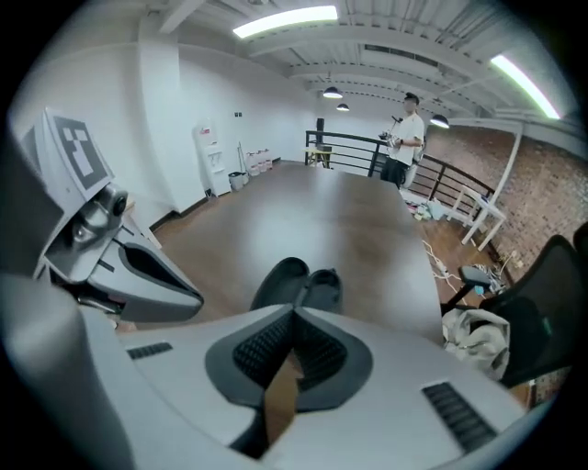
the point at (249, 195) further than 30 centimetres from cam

Yes.

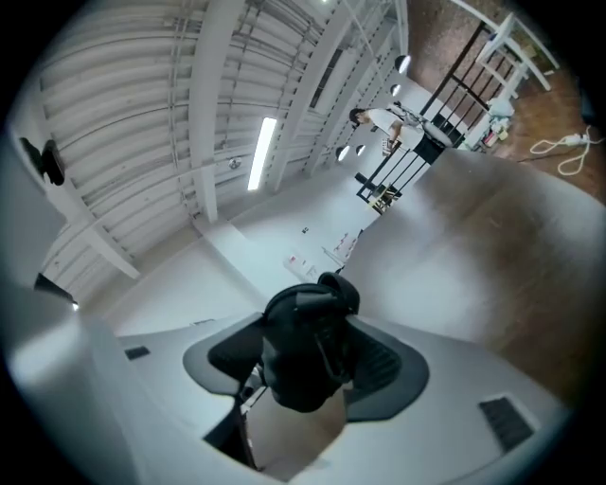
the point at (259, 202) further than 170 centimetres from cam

Yes.

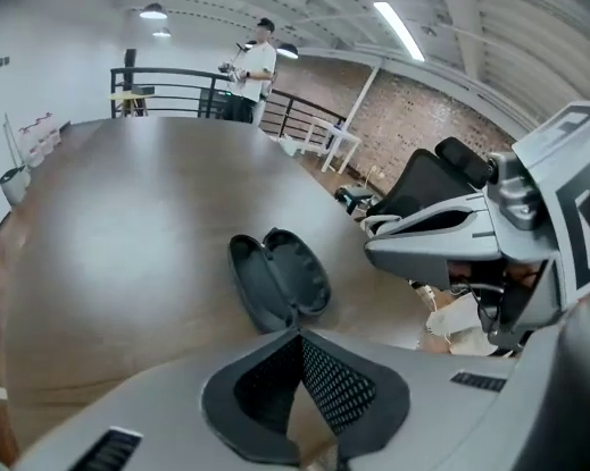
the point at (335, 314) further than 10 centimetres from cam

Yes.

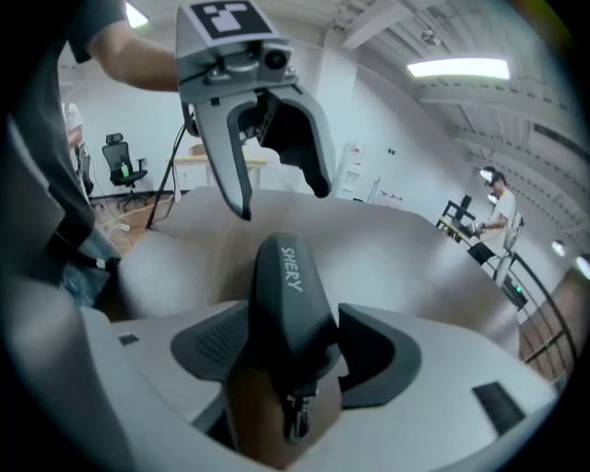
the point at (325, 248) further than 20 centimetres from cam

Yes.

